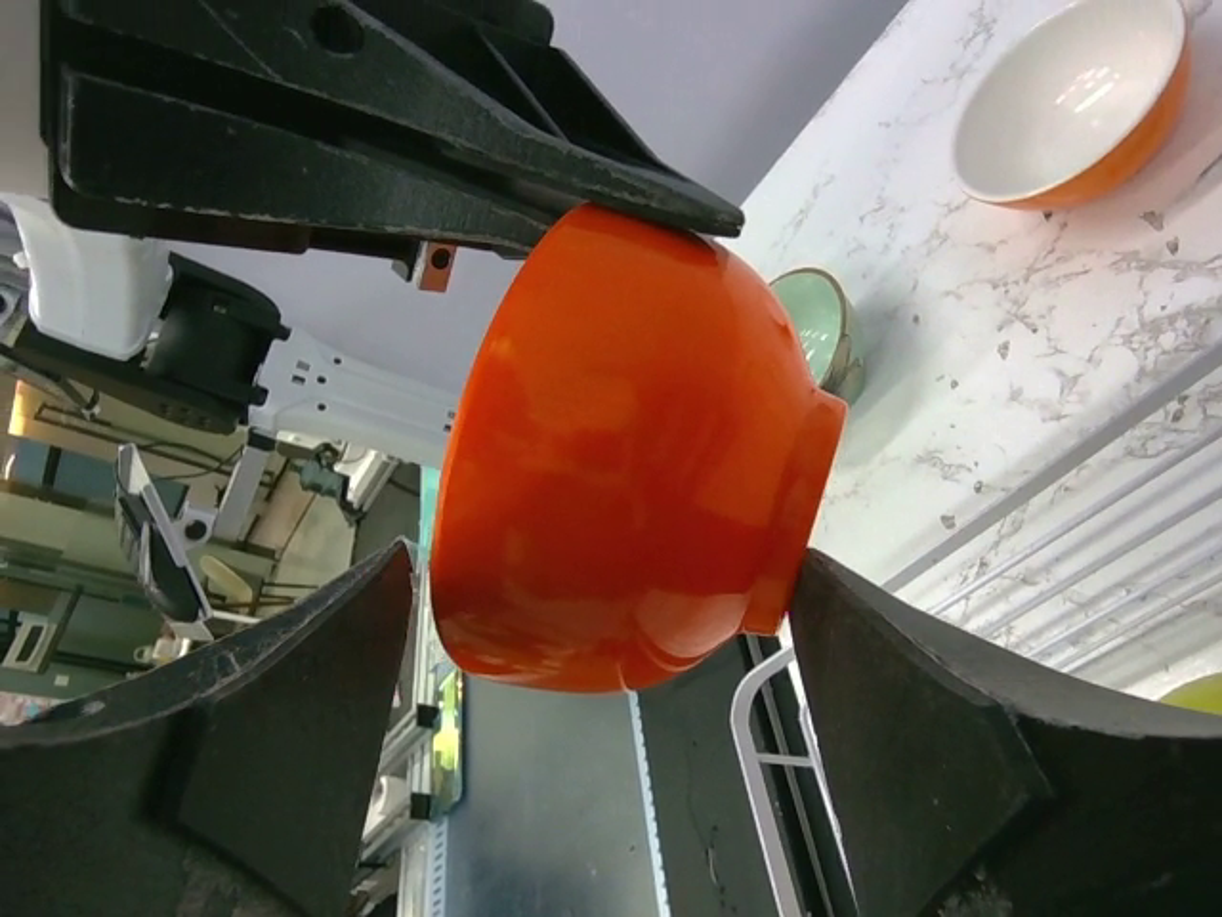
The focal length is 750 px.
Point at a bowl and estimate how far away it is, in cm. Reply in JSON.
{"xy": [1079, 104], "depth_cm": 41.8}
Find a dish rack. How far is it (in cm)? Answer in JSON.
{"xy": [1089, 572], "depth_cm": 31.5}
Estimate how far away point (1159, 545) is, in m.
0.33
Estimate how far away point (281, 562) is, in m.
5.32
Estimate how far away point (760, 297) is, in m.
0.14
